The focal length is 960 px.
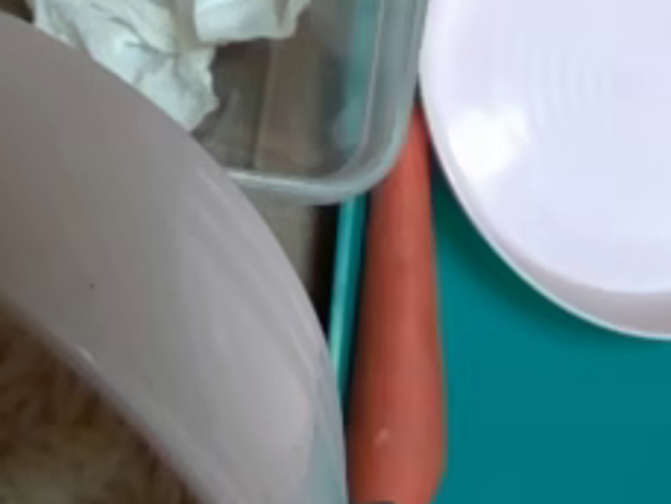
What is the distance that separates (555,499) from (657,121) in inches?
5.48

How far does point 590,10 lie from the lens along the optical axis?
1.108 feet

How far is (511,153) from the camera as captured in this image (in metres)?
0.326

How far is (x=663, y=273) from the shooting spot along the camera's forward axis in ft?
1.116

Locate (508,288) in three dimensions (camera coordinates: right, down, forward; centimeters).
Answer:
(5.9, 1.2, 32.7)

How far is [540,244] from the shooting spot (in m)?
0.327

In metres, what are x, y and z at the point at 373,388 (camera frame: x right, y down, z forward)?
(0.011, 0.040, 0.285)

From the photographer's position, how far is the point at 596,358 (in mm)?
335

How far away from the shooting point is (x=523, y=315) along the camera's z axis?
1.076ft

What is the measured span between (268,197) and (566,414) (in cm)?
16.9

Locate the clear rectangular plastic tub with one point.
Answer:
(411, 1)

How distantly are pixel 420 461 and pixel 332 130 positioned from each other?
0.360 ft

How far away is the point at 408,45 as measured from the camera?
0.707 feet

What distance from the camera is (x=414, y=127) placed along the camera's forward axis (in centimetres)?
30.3

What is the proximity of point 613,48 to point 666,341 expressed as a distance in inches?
4.23
